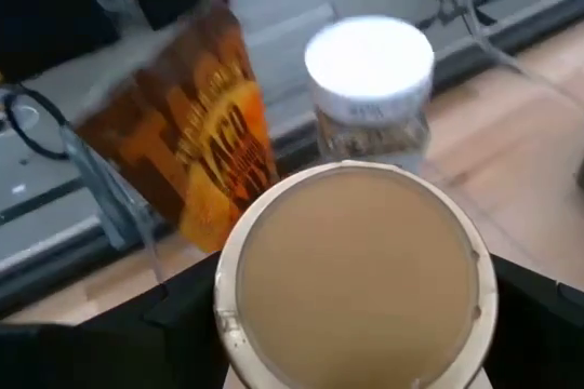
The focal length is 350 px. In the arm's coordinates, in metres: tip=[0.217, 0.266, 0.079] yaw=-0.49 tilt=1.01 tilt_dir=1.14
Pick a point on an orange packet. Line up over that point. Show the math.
Orange packet: at (202, 142)
Going straight down, the gripper lands at: (351, 258)
Gap right in the image ≈ -0.052 m
Gap up in the image ≈ 0.045 m
Image right, in the arm's axes = (cos(yaw), sin(yaw)) = (cos(-0.49), sin(-0.49)) = (0.882, -0.471)
Image up, in the arm's axes = (-sin(yaw), cos(yaw)) = (0.471, 0.882)
Move = gap right · image right + gap up · image up = -0.052 · (0.882, -0.471) + 0.045 · (0.471, 0.882) = (-0.025, 0.064) m
New position = tip + move = (0.217, 0.266) + (-0.025, 0.064) = (0.192, 0.330) m
Length of the move = √((-0.025)² + 0.064²) = 0.069 m
Lined up to begin with (within 0.02 m)? 0.069 ≥ 0.02, so no
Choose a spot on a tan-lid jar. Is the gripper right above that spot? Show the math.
Tan-lid jar: at (348, 271)
Going straight down, the gripper lands at: (351, 258)
Gap right in the image ≈ -0.001 m
Gap up in the image ≈ -0.019 m
Image right, in the arm's axes = (cos(yaw), sin(yaw)) = (cos(-0.49), sin(-0.49)) = (0.882, -0.471)
Image up, in the arm's axes = (-sin(yaw), cos(yaw)) = (0.471, 0.882)
Move = gap right · image right + gap up · image up = -0.001 · (0.882, -0.471) + (-0.019) · (0.471, 0.882) = (-0.010, -0.016) m
New position = tip + move = (0.217, 0.266) + (-0.010, -0.016) = (0.207, 0.250) m
Length of the move = √((-0.010)² + (-0.016)²) = 0.019 m
Lined up (within 0.02 m)? 0.019 < 0.02, so yes
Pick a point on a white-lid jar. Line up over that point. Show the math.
White-lid jar: at (370, 80)
Going straight down, the gripper lands at: (351, 258)
Gap right in the image ≈ 0.010 m
Gap up in the image ≈ 0.049 m
Image right, in the arm's axes = (cos(yaw), sin(yaw)) = (cos(-0.49), sin(-0.49)) = (0.882, -0.471)
Image up, in the arm's axes = (-sin(yaw), cos(yaw)) = (0.471, 0.882)
Move = gap right · image right + gap up · image up = 0.010 · (0.882, -0.471) + 0.049 · (0.471, 0.882) = (0.032, 0.039) m
New position = tip + move = (0.217, 0.266) + (0.032, 0.039) = (0.249, 0.305) m
Length of the move = √(0.032² + 0.039²) = 0.050 m
Lined up to begin with (within 0.02 m)? 0.050 ≥ 0.02, so no
